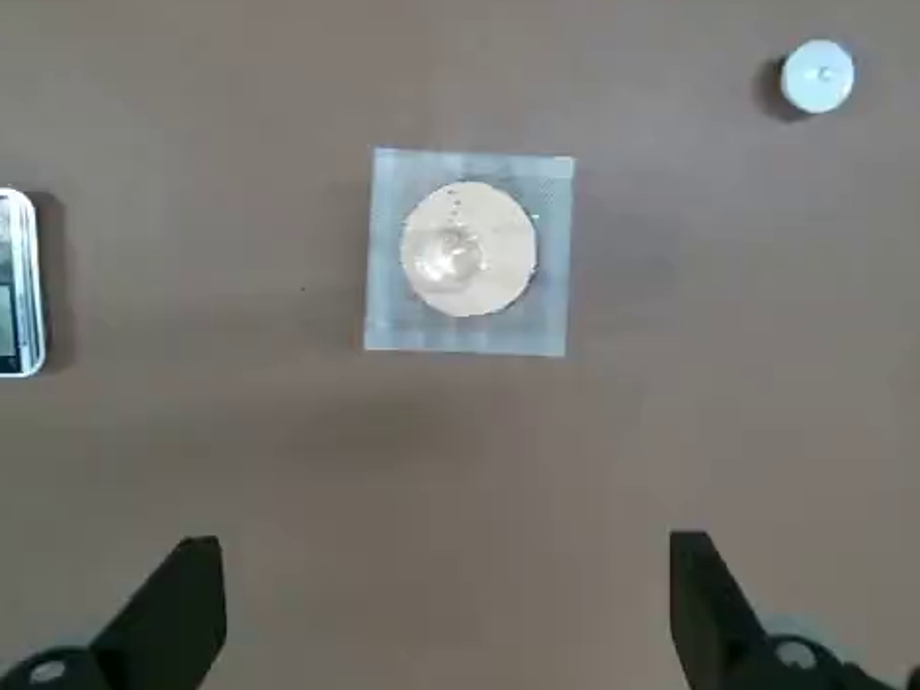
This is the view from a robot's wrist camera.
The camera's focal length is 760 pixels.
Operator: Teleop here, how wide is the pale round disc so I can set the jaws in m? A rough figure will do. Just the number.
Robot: 0.08
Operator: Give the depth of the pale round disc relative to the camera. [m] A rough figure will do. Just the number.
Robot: 0.47
